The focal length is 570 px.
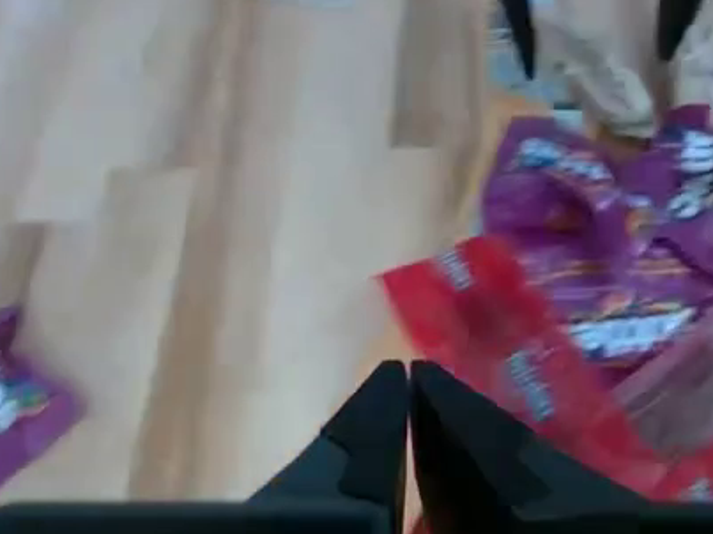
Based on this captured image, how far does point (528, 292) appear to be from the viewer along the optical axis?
0.238 meters

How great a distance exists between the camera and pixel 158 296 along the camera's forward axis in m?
0.273

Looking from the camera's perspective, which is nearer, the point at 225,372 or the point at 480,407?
the point at 480,407

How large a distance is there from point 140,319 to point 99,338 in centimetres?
2.0

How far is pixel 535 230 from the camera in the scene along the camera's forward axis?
0.244m

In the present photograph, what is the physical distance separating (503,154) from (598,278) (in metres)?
0.071

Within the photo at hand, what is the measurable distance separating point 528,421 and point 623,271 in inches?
3.05

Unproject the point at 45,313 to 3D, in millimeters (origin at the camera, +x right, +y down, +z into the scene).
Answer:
(-150, 23, 275)

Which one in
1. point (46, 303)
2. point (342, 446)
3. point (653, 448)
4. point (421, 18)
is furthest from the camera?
point (421, 18)

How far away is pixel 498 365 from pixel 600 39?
0.188 meters

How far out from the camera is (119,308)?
0.272 meters

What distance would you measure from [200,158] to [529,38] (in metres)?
0.172

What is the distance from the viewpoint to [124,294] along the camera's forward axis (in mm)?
275

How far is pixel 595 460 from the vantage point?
0.207m

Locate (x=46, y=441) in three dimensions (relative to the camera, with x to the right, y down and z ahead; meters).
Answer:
(-0.131, 0.074, 0.238)

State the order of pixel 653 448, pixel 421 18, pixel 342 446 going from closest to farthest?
pixel 342 446
pixel 653 448
pixel 421 18

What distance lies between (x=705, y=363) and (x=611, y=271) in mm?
51

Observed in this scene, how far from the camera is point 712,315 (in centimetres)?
23.1

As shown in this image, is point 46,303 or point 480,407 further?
point 46,303

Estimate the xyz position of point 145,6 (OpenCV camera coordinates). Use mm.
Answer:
(-132, -163, 364)

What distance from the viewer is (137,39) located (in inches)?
13.86

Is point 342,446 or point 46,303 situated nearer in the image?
point 342,446

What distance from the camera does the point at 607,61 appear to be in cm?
29.1
